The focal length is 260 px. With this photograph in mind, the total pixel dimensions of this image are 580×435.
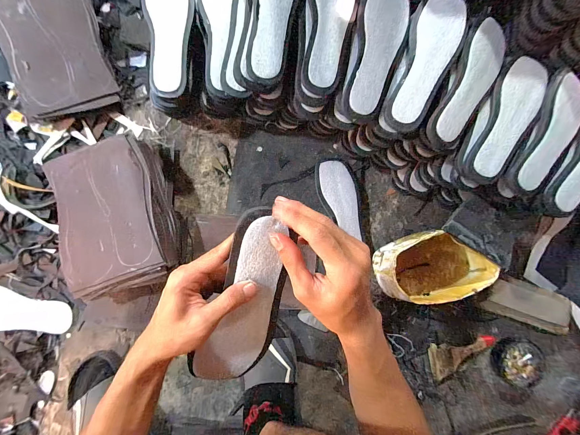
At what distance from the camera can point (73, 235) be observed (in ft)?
1.57

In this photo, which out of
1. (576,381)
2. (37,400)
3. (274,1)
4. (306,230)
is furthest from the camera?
(576,381)

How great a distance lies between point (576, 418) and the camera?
57.9 cm

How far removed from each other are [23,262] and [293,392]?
61.5 cm

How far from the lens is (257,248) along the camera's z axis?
0.847 feet

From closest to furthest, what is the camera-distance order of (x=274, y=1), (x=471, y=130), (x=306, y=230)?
(x=306, y=230) < (x=274, y=1) < (x=471, y=130)

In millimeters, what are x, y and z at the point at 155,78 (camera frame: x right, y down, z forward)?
(-238, -246, 461)

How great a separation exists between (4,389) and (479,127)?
3.396 ft

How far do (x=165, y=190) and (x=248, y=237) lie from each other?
1.194ft

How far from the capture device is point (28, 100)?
1.777 ft

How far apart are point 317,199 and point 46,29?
0.65 metres

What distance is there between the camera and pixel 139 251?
0.46 metres

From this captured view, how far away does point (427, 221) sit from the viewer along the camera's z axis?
0.59 metres

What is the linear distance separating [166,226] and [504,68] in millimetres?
677

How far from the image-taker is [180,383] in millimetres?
507

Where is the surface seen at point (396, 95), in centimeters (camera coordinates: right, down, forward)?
(17.8, -20.3, 43.5)

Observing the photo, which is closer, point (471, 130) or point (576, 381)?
point (471, 130)

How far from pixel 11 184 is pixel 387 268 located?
0.80m

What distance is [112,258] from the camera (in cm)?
46.2

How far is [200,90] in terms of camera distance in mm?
549

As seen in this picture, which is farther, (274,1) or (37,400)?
(37,400)

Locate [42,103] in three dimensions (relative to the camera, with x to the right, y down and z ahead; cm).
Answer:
(-51.6, -23.8, 54.4)

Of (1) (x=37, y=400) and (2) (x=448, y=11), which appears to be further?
(1) (x=37, y=400)
